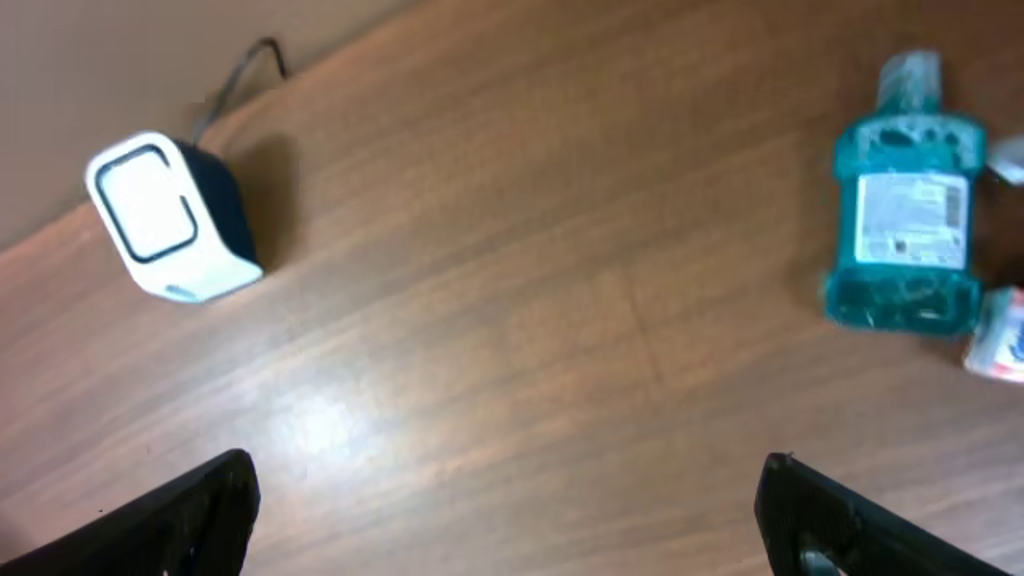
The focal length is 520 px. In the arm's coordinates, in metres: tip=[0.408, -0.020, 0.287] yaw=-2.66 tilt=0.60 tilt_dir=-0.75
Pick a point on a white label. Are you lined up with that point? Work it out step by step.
White label: at (912, 205)
Going straight down, the gripper lands at: (597, 385)
Offset right in the image ~ 0.196 m
Offset up in the image ~ 0.114 m
Image right, in the arm's axes = (cos(yaw), sin(yaw)) = (cos(-2.66), sin(-2.66)) = (-0.886, -0.463)
Image up, in the arm's axes = (-sin(yaw), cos(yaw)) = (0.463, -0.886)
Move = offset right * image right + offset up * image up = 0.196 * (-0.886, -0.463) + 0.114 * (0.463, -0.886) = (-0.121, -0.192) m
Goal = tip + move = (0.408, -0.020) + (-0.121, -0.192) = (0.287, -0.212) m
Length of the move = sqrt((-0.121)**2 + (-0.192)**2) = 0.227 m
Lined up (within 0.02 m)? 0.227 >= 0.02, so no
